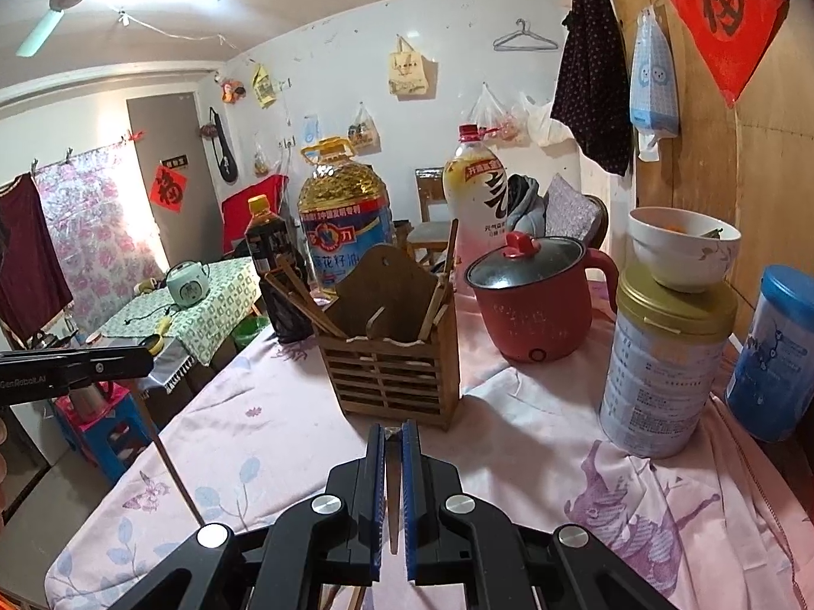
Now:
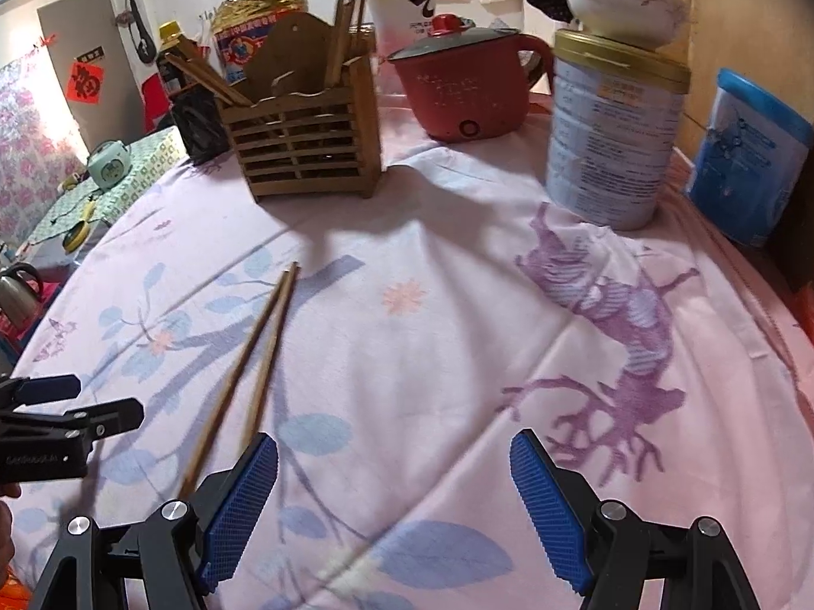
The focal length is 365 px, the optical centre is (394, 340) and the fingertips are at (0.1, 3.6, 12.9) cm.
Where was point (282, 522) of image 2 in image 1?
out of view
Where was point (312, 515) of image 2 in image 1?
out of view
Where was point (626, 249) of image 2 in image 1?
[658, 488]
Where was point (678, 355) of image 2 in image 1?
[680, 585]
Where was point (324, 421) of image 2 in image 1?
out of view
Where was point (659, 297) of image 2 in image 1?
[677, 535]
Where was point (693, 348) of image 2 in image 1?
[696, 574]
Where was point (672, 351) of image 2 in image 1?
[676, 582]
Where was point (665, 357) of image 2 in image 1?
[670, 587]
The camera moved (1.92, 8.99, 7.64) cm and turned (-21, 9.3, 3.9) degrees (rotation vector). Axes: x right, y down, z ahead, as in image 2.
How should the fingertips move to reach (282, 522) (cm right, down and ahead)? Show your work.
Same point in image 1: out of view, so can't triangulate
Estimated depth ≈ 16.8 cm
Right of the camera ≈ -5.9 cm
Down from the camera ≈ 9.5 cm
From the fingertips = (right, down, depth) - fingertips = (-5.9, 9.5, 16.8) - (0.1, 3.6, 12.9) = (-6.0, 5.9, 3.9) cm
Would the fingertips close on that exact spot? no
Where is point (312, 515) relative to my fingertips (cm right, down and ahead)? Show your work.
Same point in image 1: out of view, so can't triangulate
Estimated depth ≈ 17.0 cm
Right of the camera ≈ -4.3 cm
Down from the camera ≈ 9.0 cm
From the fingertips = (right, down, depth) - fingertips = (-4.3, 9.0, 17.0) - (0.1, 3.6, 12.9) = (-4.4, 5.4, 4.1) cm
Would the fingertips close on that exact spot? no
